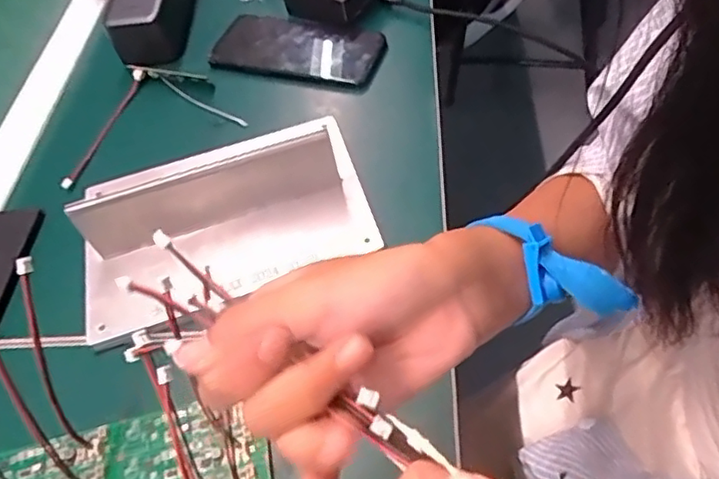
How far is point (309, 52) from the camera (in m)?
0.559
